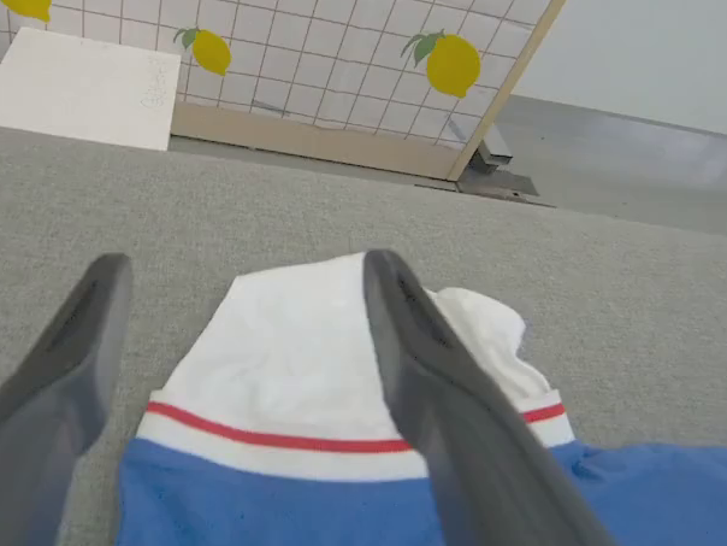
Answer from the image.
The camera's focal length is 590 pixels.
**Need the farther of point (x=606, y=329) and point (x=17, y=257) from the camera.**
It's point (x=606, y=329).

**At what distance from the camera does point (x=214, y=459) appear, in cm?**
20.7 cm from the camera.

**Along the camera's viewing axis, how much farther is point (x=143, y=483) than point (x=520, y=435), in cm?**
Estimated 11.8 cm.

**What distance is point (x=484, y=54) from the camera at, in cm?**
It's 85.8 cm away.

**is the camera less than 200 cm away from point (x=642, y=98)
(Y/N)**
Y

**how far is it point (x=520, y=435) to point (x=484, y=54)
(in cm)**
roughly 86.0 cm

